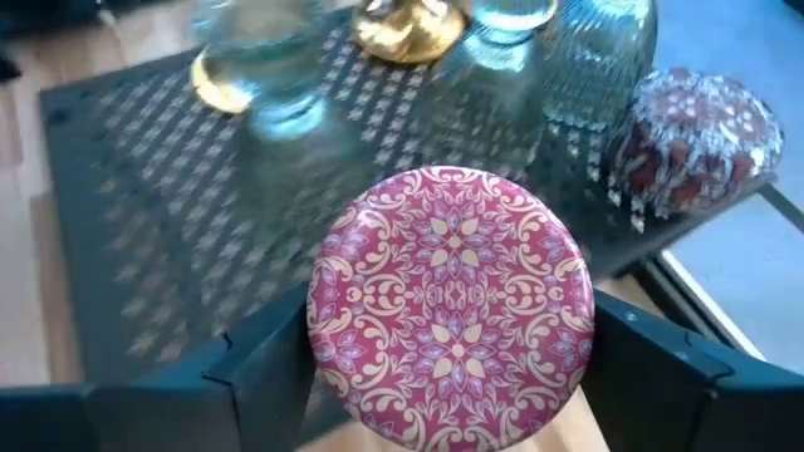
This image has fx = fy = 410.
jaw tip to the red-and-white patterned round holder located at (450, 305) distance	0.024 metres
